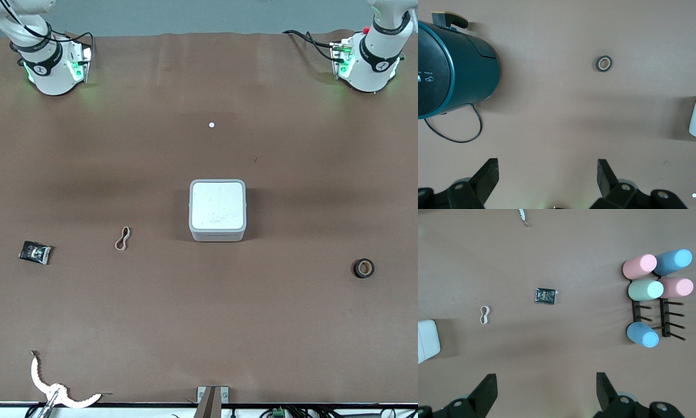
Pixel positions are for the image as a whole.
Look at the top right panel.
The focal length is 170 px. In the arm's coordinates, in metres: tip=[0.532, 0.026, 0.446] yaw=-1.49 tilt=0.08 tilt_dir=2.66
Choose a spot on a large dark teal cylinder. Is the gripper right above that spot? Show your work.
Large dark teal cylinder: at (457, 70)
Spot straight below the gripper: (560, 104)
Offset right in the picture ≈ -0.221 m
Offset up in the picture ≈ 0.113 m
Picture right, in the arm's axes = (cos(yaw), sin(yaw)) = (cos(-1.49), sin(-1.49)) = (0.081, -0.997)
Picture up, in the arm's axes = (-sin(yaw), cos(yaw)) = (0.997, 0.081)
Move = offset right × picture right + offset up × picture up = -0.221 × (0.081, -0.997) + 0.113 × (0.997, 0.081) = (0.095, 0.229) m
Goal = tip + move = (0.532, 0.026) + (0.095, 0.229) = (0.627, 0.255) m
Length of the move = √(0.095² + 0.229²) = 0.248 m
Lined up (within 0.02 m)? 0.248 ≥ 0.02, so no
